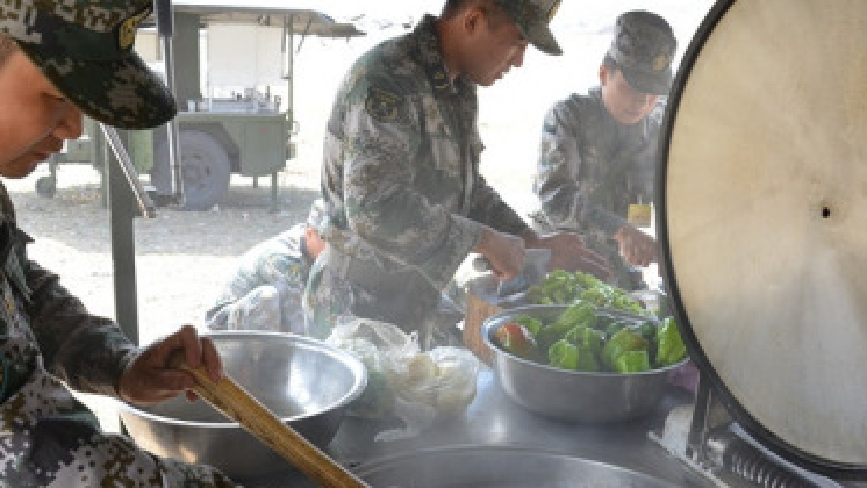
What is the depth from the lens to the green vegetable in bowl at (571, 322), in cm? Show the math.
Edge pixels: (537, 335), (598, 308)
Actual size across the line of sight ~ 24.9 cm
Apparent size = sqrt((598 - 537)**2 + (335 - 308)**2) = 67 px
Focal length ~ 840 px
Depth = focal length * actual size / apparent size = 840 * 24.9 / 67 = 312.2 cm
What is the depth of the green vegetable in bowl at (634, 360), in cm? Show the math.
Edge pixels: (613, 363), (650, 360)
Actual size across the line of sight ~ 12.2 cm
Apparent size = sqrt((650 - 613)**2 + (363 - 360)**2) = 37 px
Depth = focal length * actual size / apparent size = 840 * 12.2 / 37 = 277.0 cm
